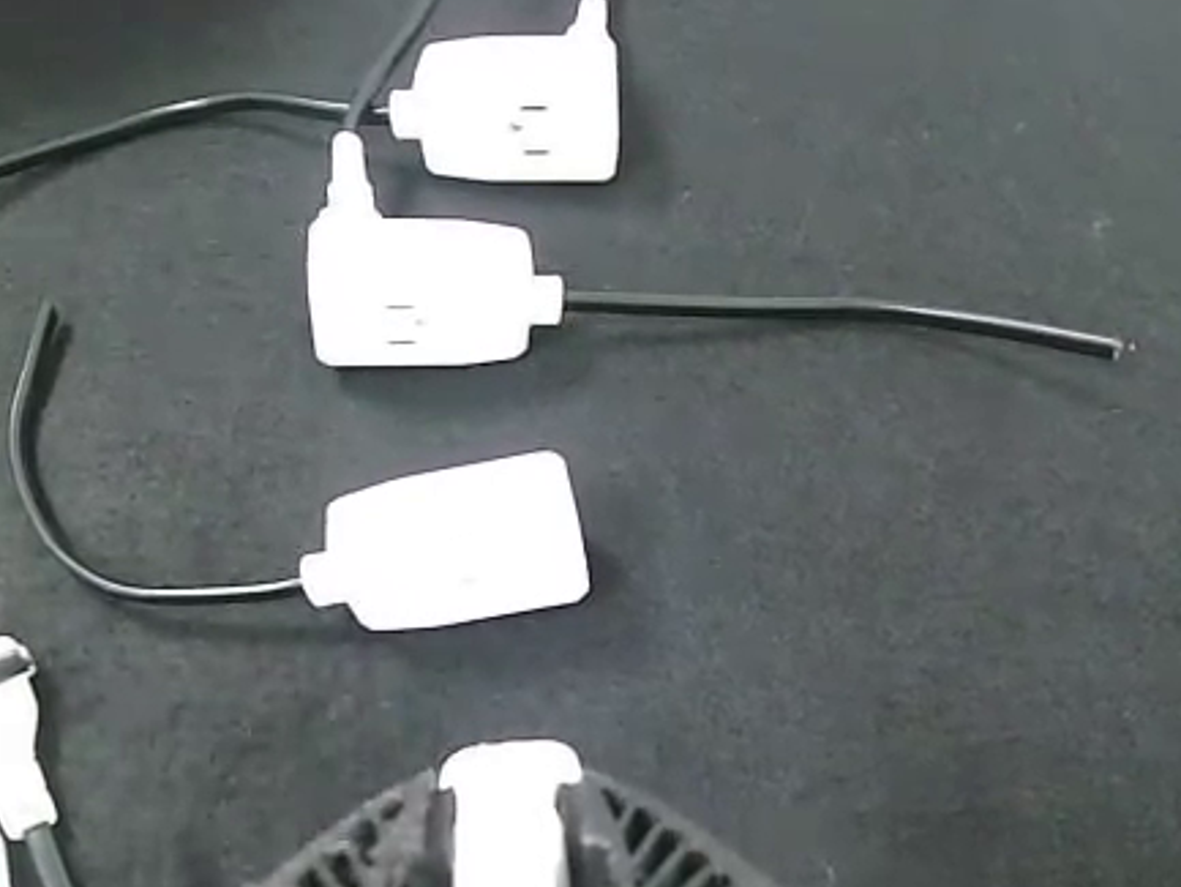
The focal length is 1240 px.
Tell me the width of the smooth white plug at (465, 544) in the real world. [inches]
about 1.2 inches

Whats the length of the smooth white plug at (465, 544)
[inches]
about 2.2 inches

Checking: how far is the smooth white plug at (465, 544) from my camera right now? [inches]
about 9.3 inches

